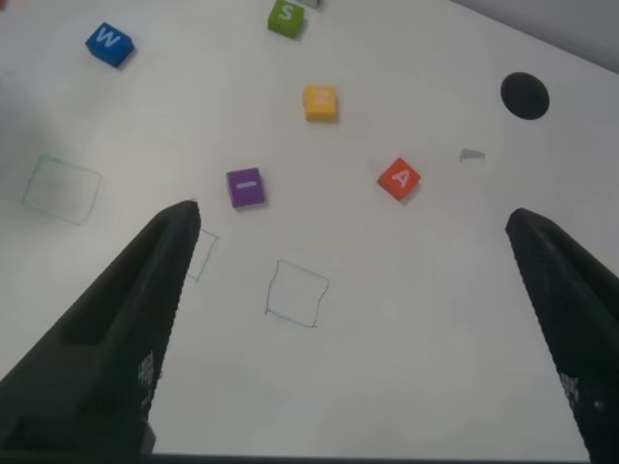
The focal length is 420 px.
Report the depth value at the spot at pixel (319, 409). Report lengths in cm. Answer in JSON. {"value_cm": 36.0}
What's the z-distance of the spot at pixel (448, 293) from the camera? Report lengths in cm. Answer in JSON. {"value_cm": 39.9}
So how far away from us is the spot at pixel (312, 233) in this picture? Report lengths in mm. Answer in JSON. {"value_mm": 396}
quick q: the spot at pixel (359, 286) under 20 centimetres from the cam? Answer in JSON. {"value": false}
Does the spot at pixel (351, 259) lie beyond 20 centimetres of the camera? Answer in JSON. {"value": true}
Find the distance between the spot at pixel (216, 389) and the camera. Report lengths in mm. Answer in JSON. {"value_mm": 354}
